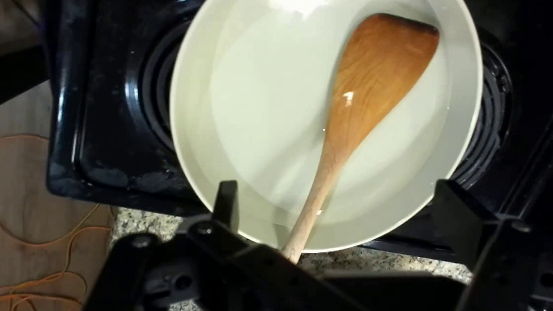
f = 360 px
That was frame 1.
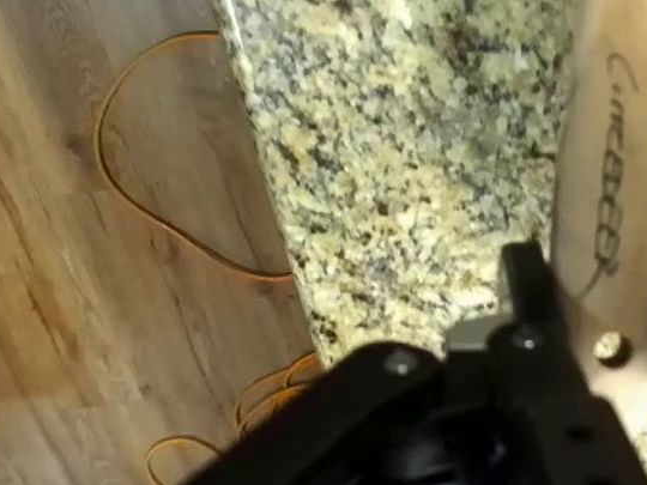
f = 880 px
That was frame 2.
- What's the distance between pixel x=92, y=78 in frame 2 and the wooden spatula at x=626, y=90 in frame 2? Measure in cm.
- 136.6 centimetres
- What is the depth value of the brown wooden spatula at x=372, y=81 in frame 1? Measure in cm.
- 35.5 centimetres
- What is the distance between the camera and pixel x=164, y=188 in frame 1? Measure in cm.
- 39.2 centimetres
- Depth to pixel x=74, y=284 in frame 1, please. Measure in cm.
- 146.7 centimetres
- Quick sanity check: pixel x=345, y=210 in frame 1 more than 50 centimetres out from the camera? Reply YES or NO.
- NO
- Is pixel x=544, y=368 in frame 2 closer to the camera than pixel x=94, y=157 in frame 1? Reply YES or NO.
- YES
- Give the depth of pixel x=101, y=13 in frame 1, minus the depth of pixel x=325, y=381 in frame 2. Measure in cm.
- 20.0 centimetres
